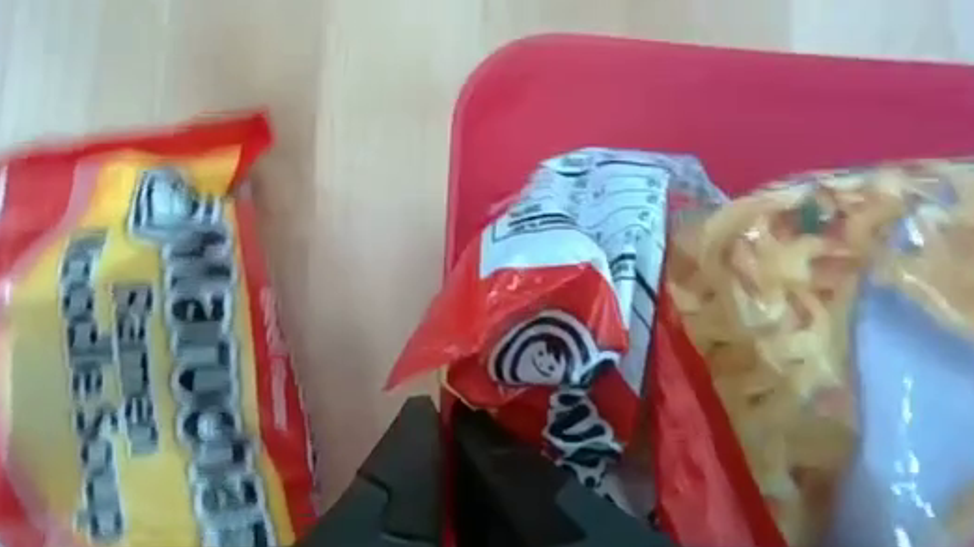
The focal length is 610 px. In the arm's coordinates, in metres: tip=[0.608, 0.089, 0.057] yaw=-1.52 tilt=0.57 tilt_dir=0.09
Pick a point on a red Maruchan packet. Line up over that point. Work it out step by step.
Red Maruchan packet: pixel (536, 329)
Spot straight below the gripper: (444, 445)
Error right in the picture ≈ 0.010 m
Error up in the picture ≈ 0.015 m
Picture right, in the arm's axes = (cos(yaw), sin(yaw)) = (cos(-1.52), sin(-1.52)) = (0.051, -0.999)
Picture up, in the arm's axes = (-sin(yaw), cos(yaw)) = (0.999, 0.051)
Move = error right × picture right + error up × picture up = 0.010 × (0.051, -0.999) + 0.015 × (0.999, 0.051) = (0.015, -0.009) m
Target = tip + move = (0.608, 0.089) + (0.015, -0.009) = (0.623, 0.080) m
Length of the move = √(0.015² + (-0.009)²) = 0.017 m
Lined up before the move (within 0.02 m)? 0.017 < 0.02, so yes
